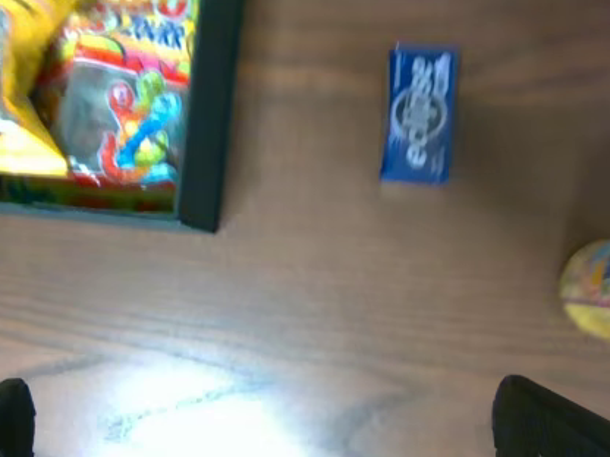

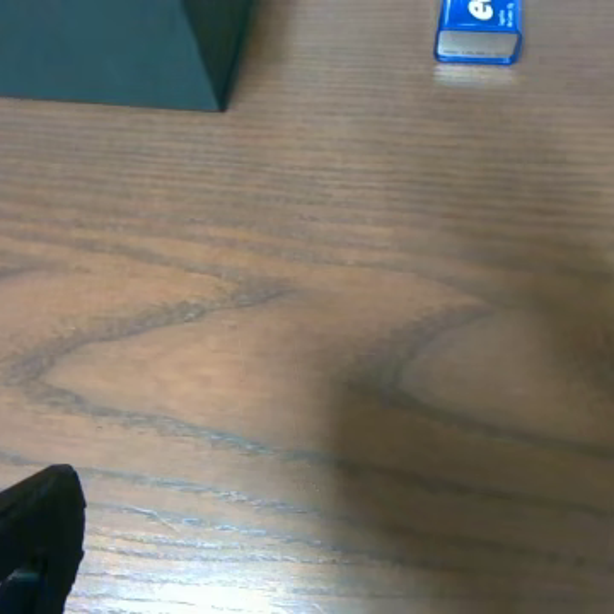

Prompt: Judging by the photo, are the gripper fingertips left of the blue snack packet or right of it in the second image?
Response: left

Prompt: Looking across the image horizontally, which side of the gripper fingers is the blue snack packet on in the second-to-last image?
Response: right

